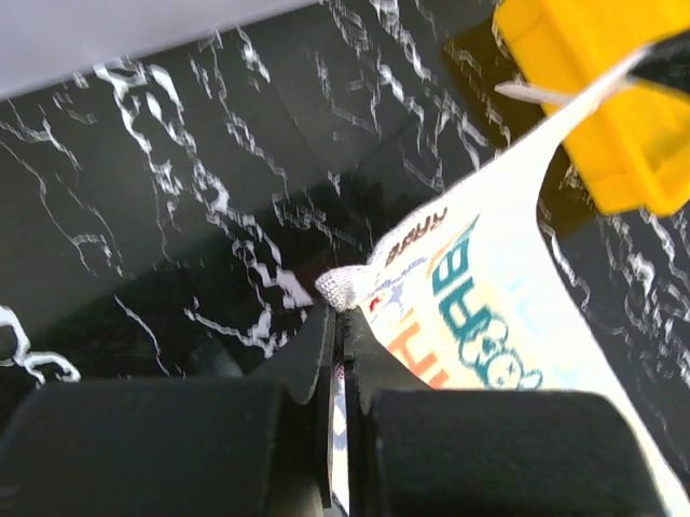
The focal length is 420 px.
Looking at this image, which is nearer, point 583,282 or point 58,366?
point 58,366

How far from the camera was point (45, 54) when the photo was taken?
23.2cm

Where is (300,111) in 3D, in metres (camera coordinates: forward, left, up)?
(0.303, 0.033, 0.109)

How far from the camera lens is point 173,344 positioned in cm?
24.7

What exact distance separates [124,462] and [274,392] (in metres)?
0.013

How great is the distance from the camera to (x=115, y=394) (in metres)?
0.034

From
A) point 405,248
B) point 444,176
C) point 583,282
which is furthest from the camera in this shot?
point 583,282

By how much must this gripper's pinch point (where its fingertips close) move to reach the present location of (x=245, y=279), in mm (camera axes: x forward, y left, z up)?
(120, 63, 8)

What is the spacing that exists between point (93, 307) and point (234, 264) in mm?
82

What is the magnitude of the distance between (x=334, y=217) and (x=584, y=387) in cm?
26.6

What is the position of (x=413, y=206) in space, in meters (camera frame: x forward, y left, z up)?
(0.326, -0.052, 0.044)

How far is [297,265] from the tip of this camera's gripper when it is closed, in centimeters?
13.9

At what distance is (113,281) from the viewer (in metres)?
0.241

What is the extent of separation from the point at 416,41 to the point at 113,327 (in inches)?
12.53

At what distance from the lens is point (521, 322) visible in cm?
34.5

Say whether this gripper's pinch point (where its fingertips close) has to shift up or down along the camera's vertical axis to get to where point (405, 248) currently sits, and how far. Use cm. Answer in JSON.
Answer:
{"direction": "up", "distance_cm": 2.5}

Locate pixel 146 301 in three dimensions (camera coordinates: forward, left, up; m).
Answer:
(0.245, 0.118, -0.023)

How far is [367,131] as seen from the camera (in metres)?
0.321

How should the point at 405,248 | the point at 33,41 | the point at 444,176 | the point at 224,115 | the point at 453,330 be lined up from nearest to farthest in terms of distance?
the point at 405,248
the point at 33,41
the point at 224,115
the point at 453,330
the point at 444,176

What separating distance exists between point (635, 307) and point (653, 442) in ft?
0.407

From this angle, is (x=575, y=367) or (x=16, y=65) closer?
(x=16, y=65)

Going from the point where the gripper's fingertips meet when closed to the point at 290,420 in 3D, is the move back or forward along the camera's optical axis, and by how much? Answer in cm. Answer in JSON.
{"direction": "back", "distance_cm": 10.7}

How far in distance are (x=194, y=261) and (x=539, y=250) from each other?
281 millimetres

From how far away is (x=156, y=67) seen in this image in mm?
269

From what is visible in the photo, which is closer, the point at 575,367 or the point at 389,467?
the point at 389,467

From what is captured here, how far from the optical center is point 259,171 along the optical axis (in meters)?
0.284

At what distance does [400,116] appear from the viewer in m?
0.335
